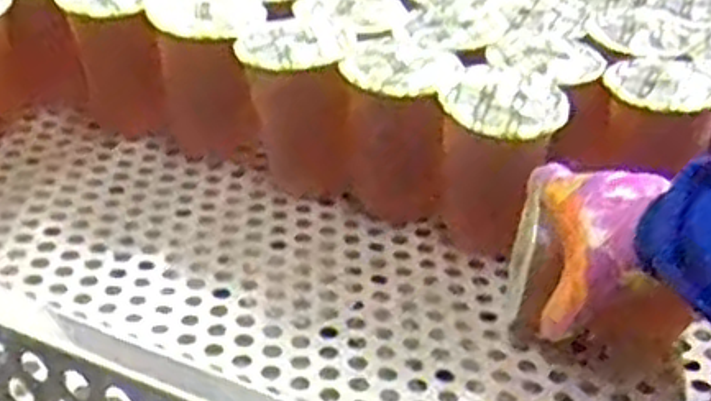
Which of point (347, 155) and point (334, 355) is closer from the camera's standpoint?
point (334, 355)

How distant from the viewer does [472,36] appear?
832mm

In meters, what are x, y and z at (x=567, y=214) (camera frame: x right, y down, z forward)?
(0.131, 0.009, 0.646)

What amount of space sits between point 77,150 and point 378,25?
27.4 cm

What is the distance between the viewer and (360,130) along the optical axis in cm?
78.9

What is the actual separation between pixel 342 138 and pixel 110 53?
221 mm

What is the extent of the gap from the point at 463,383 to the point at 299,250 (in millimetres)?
189

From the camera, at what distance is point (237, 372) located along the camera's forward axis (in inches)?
26.11

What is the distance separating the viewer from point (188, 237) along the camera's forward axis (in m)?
0.800

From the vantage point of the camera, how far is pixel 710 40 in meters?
0.848

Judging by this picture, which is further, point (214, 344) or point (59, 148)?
point (59, 148)

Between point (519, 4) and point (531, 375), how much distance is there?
0.354 meters

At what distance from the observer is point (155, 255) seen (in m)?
0.776

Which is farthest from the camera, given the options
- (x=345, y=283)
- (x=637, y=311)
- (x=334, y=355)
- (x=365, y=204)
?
(x=365, y=204)

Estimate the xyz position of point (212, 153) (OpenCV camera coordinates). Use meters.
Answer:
(-0.119, -0.039, 0.890)

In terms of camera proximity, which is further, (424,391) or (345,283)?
(345,283)

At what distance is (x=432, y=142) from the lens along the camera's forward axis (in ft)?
2.483

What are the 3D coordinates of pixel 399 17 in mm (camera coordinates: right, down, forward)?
(36, -149, 869)

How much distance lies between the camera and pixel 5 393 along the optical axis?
445 mm

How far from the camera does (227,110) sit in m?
0.853

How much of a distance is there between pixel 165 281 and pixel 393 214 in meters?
0.186

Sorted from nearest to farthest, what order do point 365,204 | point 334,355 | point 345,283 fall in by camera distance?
1. point 334,355
2. point 345,283
3. point 365,204
